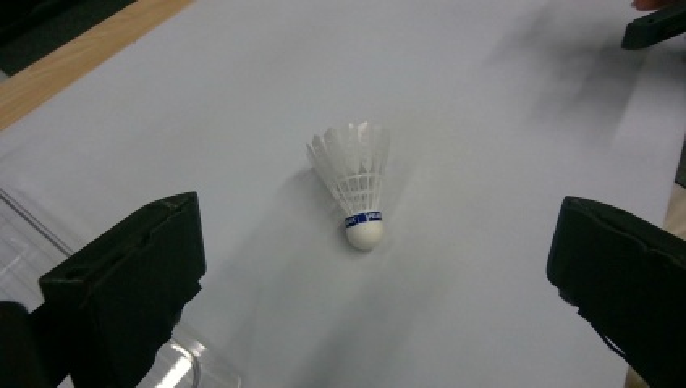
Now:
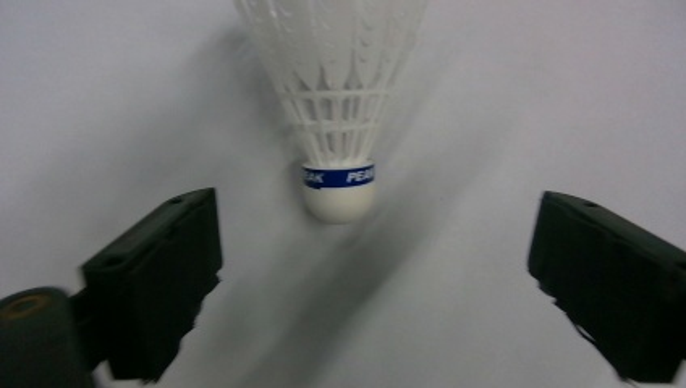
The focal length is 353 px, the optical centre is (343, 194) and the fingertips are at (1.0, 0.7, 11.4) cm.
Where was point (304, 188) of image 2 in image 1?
[347, 229]
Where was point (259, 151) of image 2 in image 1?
[319, 223]
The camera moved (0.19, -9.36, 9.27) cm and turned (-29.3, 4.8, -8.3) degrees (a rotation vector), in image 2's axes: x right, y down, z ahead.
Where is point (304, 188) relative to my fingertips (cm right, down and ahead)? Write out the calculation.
Match in image 1: (347, 229)
Lens distortion: small
With the camera's turn undone = (347, 229) rotated by (29.3, -4.8, 8.3) degrees = (324, 38)
Shift in y = 38 - 188 = -150 px
Pixels from centre = 38 - 194 = -156 px
Depth = (focal length * move down - pixels from centre * move ahead) / shift = (353 * (-9.36) - (-156) * 9.27) / (-150) = (-3304.08 - (-1446.12)) / (-150) = -1857.96 / (-150) = 12.4 cm
Right of the camera = (x - centre x) * depth / focal length = (304 - 343) * 12.4 / 353 = -1.4 cm
Down from the camera = (y - centre y) * depth / focal length = (188 - 194) * 12.4 / 353 = -0.2 cm
From the fingertips = (right, down, depth) - fingertips = (-1.4, -0.2, 12.4) - (1.0, 0.7, 11.4) = (-2.4, -0.9, 1.0) cm
Between the fingers? maybe
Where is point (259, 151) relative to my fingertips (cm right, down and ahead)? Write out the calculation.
Match in image 1: (319, 223)
Lens distortion: small
With the camera's turn undone = (319, 223) rotated by (29.3, -4.8, 8.3) degrees = (294, 25)
Shift in y = 25 - 151 = -126 px
Pixels from centre = 25 - 194 = -169 px
Depth = (focal length * move down - pixels from centre * move ahead) / shift = (353 * (-9.36) - (-169) * 9.27) / (-126) = (-3304.08 - (-1566.63)) / (-126) = -1737.45 / (-126) = 13.8 cm
Right of the camera = (x - centre x) * depth / focal length = (259 - 343) * 13.8 / 353 = -3.3 cm
Down from the camera = (y - centre y) * depth / focal length = (151 - 194) * 13.8 / 353 = -1.7 cm
From the fingertips = (right, down, depth) - fingertips = (-3.3, -1.7, 13.8) - (1.0, 0.7, 11.4) = (-4.3, -2.4, 2.4) cm
Between the fingers? no
